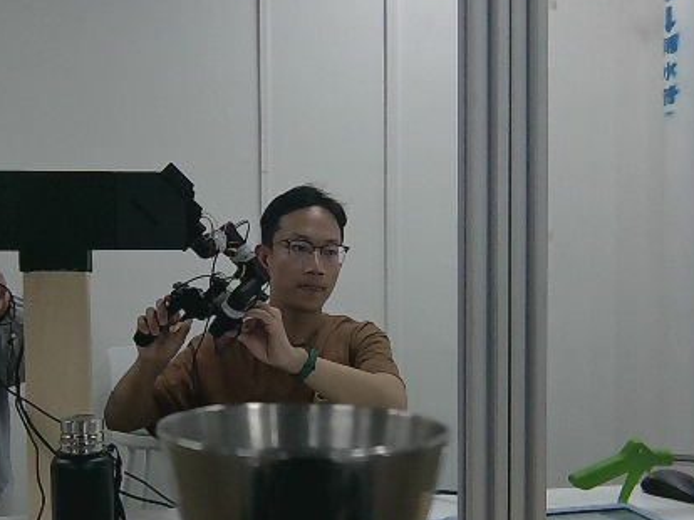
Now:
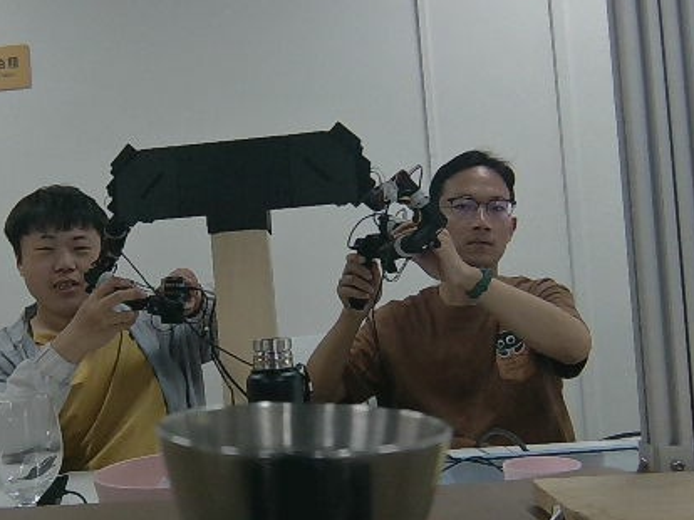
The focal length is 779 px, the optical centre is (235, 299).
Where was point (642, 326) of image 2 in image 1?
[468, 479]
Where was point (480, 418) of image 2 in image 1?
hidden
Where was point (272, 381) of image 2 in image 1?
[79, 468]
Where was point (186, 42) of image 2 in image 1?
[14, 21]
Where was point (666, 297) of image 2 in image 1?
[492, 453]
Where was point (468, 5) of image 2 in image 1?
[308, 23]
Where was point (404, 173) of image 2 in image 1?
[232, 226]
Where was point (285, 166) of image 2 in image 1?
[111, 205]
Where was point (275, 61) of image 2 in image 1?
[110, 53]
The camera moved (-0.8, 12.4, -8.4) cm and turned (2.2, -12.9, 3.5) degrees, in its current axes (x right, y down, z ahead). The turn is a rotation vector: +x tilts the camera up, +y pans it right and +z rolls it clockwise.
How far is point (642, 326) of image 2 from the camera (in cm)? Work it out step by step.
Same point in image 1: (468, 479)
Lens distortion: small
With the camera's turn undone = (468, 479) rotated by (-2.2, 12.9, -3.5) degrees = (694, 509)
Shift in y = 509 - 326 = 183 px
Pixels from centre = 509 - 299 = 210 px
Depth = (focal length * move down - pixels from centre * move ahead) / shift = (779 * 12.4 - 210 * (-8.4)) / 183 = (9659.6 - (-1764)) / 183 = 11423.6 / 183 = 62.4 cm
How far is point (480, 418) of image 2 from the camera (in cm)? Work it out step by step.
Same point in image 1: hidden, so can't triangulate
Depth: about 163.2 cm
